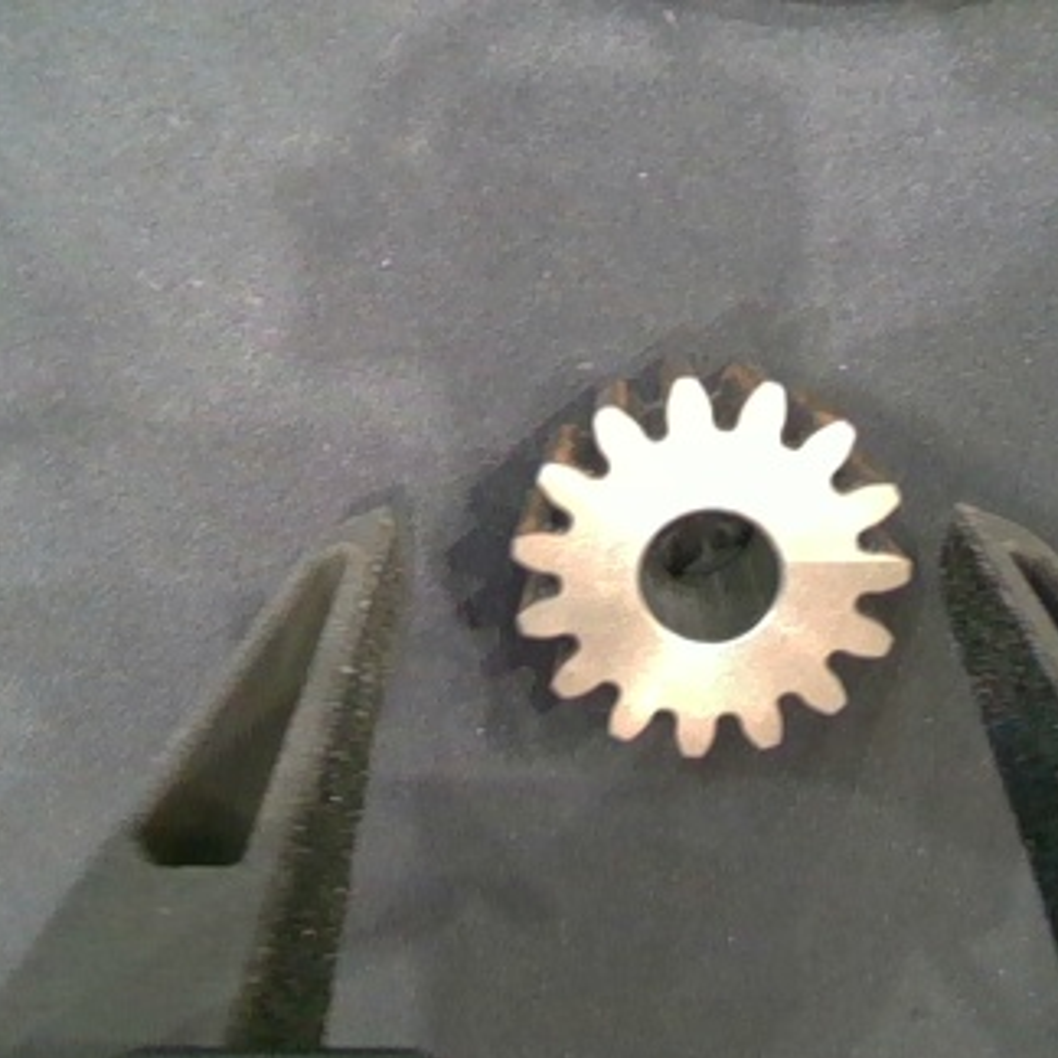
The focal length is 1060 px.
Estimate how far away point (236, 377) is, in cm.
13.1
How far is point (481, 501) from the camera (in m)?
0.135
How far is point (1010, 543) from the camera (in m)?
0.113
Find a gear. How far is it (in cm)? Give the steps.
Location: (706, 556)
Edge pixels: (529, 590), (881, 539)
Size in pixels = sqrt((881 - 529)**2 + (590 - 539)**2) = 356 px
Actual size ~ 3.9 cm
Distance from the camera = focal length * actual size / size in pixels = 1060 * 3.9 / 356 = 11.6 cm
